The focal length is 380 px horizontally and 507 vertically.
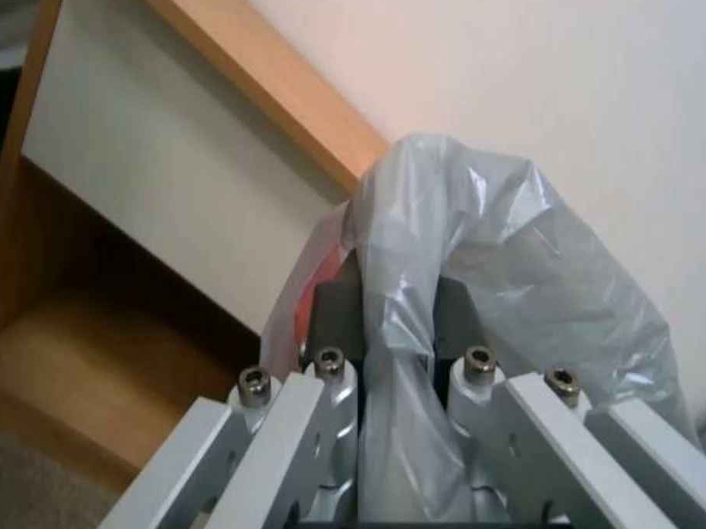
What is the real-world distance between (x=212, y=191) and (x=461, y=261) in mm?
257

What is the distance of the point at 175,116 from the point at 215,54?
6.0 centimetres

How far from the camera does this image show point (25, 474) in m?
0.421

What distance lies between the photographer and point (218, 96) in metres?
0.302

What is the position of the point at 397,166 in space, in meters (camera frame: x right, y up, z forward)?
(0.014, 0.022, 0.115)

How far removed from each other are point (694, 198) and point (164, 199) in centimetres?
87.1

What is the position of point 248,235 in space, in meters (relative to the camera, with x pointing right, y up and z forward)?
(-0.095, 0.020, 0.343)

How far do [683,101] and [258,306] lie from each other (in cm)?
74.2

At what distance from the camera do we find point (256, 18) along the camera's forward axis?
51.0 centimetres

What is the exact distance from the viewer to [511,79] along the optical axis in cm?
61.9

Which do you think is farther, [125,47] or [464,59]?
[464,59]

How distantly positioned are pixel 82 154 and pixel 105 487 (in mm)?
323

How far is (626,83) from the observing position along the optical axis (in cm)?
62.6

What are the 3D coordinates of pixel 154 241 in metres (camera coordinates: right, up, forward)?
(-0.182, 0.016, 0.343)

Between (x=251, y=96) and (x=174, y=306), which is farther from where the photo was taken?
(x=174, y=306)

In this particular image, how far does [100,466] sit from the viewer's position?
446mm

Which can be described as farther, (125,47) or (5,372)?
(5,372)

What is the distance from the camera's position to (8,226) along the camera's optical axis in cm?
34.9

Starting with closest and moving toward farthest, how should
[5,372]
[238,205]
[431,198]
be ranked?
[431,198] < [238,205] < [5,372]

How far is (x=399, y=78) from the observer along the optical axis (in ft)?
2.014

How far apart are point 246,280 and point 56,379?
0.921 feet

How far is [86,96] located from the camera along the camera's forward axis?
0.302 m

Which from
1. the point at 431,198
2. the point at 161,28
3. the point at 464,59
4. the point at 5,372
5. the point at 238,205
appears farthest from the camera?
the point at 464,59
